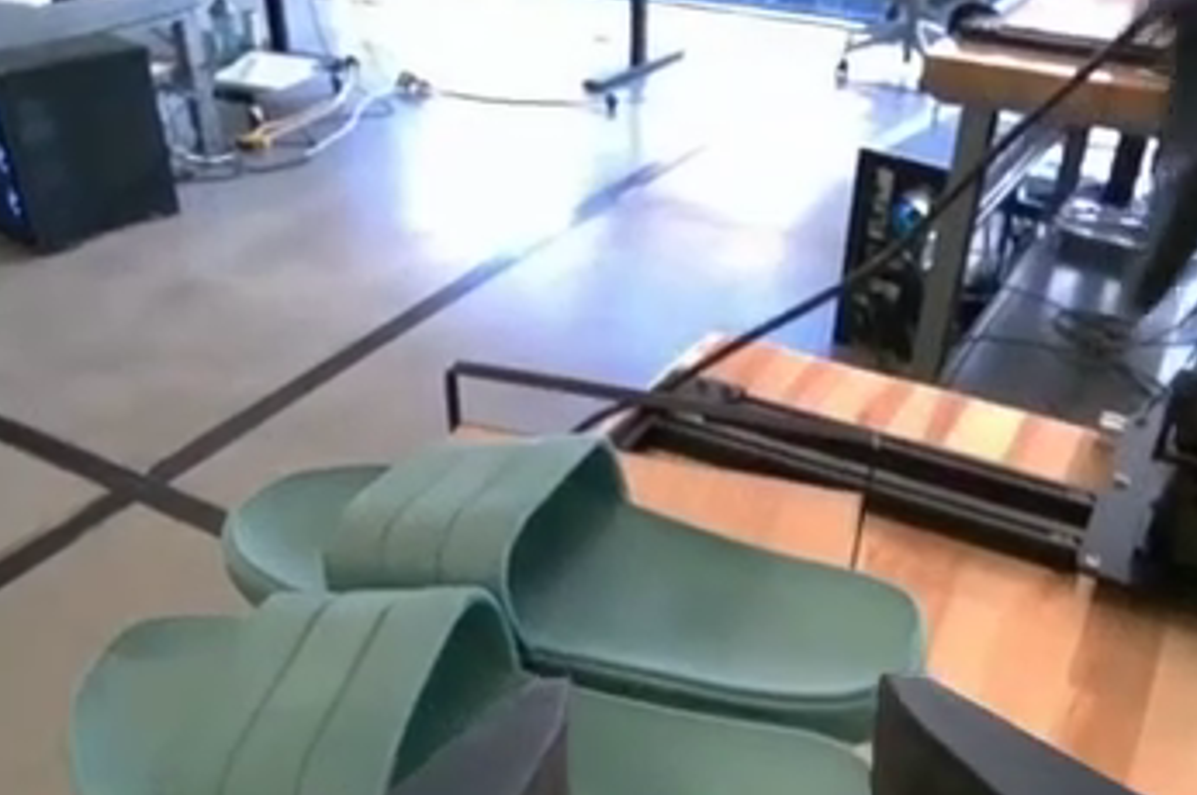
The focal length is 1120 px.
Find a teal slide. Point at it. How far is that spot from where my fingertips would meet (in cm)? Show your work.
Where the fingertips would meet: at (734, 728), depth ≈ 11.0 cm
Teal slide: at (686, 620), depth ≈ 40.2 cm
Forward = object depth - fingertip depth = 40.2 - 11.0 = 29.2 cm
Right of the fingertips ≈ 1.0 cm
Down from the fingertips ≈ 1.2 cm
Total distance = √(forward² + right² + down²) = √(29.2² + 1.0² + 1.2²) = 29.2 cm
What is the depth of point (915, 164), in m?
2.724
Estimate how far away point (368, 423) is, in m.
2.554
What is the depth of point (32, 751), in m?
1.723
